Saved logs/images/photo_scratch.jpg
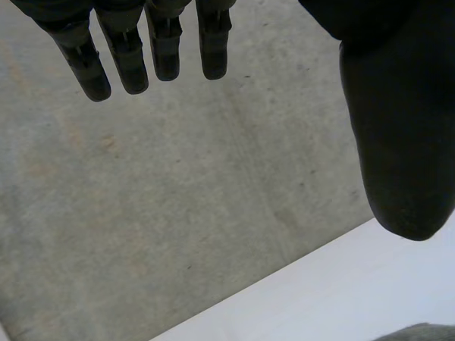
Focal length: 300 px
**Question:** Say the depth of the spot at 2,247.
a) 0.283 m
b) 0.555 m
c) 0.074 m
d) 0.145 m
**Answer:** b) 0.555 m

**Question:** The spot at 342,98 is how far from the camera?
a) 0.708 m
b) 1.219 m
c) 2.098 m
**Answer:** a) 0.708 m

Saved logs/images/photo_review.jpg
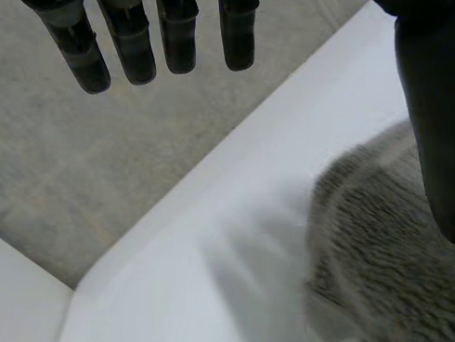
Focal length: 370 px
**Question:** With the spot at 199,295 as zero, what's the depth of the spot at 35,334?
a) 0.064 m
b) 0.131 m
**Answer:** b) 0.131 m

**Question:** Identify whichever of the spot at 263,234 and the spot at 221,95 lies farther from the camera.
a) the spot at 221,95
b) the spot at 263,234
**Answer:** a) the spot at 221,95

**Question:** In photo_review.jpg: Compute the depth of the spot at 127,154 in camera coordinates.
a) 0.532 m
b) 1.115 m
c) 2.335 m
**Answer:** a) 0.532 m

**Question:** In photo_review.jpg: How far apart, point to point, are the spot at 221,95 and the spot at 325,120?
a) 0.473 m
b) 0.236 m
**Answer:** b) 0.236 m

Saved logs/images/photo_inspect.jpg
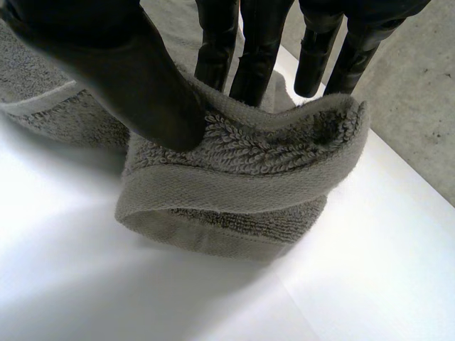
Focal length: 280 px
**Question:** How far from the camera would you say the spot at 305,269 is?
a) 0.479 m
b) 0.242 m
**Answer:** b) 0.242 m

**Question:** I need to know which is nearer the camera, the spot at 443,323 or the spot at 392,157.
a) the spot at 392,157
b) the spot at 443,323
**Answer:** b) the spot at 443,323

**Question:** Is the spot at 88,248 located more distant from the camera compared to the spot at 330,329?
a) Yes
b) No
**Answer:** b) No

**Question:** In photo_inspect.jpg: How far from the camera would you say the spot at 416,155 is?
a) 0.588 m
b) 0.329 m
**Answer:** a) 0.588 m

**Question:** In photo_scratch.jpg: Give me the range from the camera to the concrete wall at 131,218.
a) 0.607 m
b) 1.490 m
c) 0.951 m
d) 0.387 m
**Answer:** a) 0.607 m

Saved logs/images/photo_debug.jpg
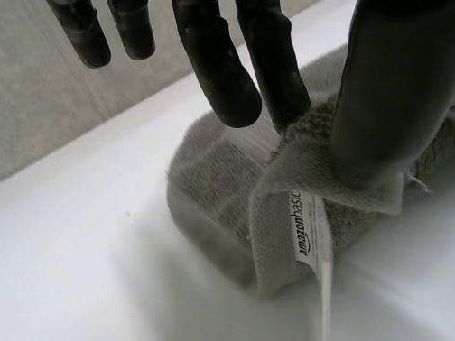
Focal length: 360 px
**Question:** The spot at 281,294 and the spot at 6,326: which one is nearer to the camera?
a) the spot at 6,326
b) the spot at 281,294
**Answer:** b) the spot at 281,294

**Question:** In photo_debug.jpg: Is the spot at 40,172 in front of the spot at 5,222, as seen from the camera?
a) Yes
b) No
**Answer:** b) No

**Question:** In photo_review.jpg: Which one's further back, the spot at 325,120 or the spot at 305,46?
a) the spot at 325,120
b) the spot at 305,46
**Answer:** b) the spot at 305,46

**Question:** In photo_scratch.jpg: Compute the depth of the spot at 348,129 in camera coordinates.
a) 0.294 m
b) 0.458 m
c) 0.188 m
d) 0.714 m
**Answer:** d) 0.714 m

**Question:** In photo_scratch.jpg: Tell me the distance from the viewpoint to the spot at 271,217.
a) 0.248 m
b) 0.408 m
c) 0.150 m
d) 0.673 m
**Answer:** d) 0.673 m

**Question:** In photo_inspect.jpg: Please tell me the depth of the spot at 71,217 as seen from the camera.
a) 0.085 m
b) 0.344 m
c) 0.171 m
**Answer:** c) 0.171 m

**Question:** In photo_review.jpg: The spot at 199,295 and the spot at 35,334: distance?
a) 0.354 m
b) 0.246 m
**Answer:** b) 0.246 m

